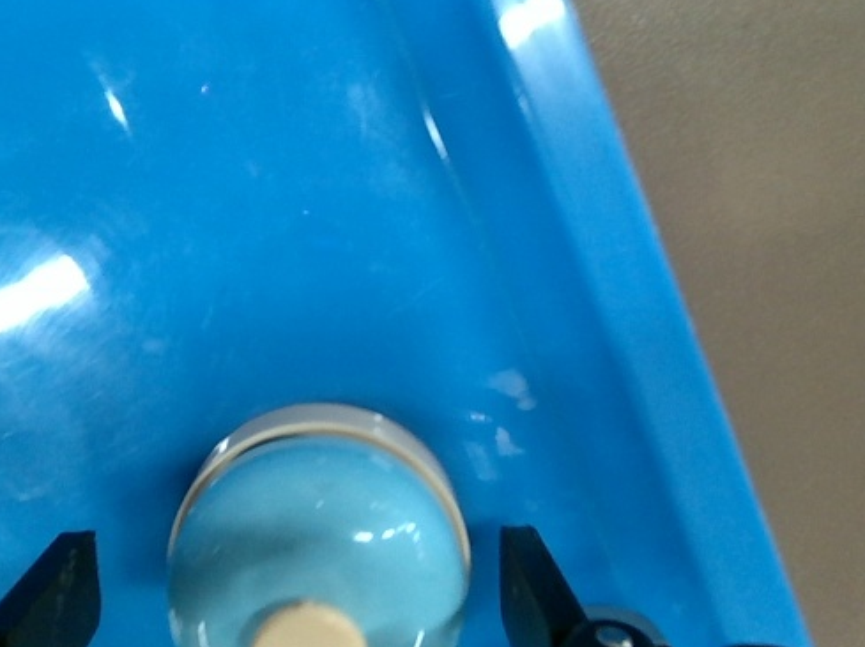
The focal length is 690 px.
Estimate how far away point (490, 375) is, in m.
0.150
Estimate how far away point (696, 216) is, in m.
0.150
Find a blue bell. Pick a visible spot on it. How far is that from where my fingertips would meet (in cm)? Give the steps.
Where the fingertips would meet: at (298, 541), depth ≈ 16.4 cm
Blue bell: at (313, 575), depth ≈ 12.2 cm
Forward = object depth - fingertip depth = 12.2 - 16.4 = -4.2 cm
Right of the fingertips ≈ 0.6 cm
Down from the fingertips ≈ -0.9 cm
Straight-line distance = √(forward² + right² + down²) = √((-4.2)² + 0.6² + (-0.9)²) = 4.3 cm
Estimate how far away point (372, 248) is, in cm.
14.8
